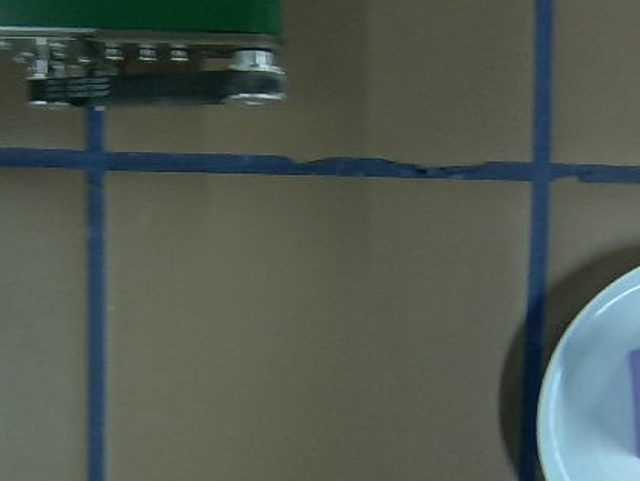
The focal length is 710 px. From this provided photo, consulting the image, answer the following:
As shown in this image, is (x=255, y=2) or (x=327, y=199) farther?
(x=327, y=199)

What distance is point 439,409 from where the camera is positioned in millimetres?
409

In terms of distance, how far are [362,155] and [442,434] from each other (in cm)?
16.6

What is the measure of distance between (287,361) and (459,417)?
0.104 m

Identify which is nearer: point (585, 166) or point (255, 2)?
point (255, 2)

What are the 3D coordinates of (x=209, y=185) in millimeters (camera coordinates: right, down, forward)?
(-62, -31, 395)

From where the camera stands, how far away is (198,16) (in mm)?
324

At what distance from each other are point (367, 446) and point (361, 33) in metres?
0.232

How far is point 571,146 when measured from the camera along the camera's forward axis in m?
0.409

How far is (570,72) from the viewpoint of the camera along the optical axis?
408 mm

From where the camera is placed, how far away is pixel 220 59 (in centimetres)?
36.2

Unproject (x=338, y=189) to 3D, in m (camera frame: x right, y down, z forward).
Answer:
(0.010, -0.028, 0.401)

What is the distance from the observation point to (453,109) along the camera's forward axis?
404 millimetres

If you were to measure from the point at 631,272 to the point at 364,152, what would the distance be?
0.161 meters

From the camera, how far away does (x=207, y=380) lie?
39.9 centimetres

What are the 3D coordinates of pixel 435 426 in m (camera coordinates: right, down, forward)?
(0.066, 0.107, 0.409)

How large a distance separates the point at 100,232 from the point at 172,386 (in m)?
0.096

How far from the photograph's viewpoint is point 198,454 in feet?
1.312

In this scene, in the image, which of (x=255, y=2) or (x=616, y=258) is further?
(x=616, y=258)

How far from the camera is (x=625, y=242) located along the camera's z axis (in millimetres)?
414

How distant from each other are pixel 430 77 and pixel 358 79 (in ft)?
0.130
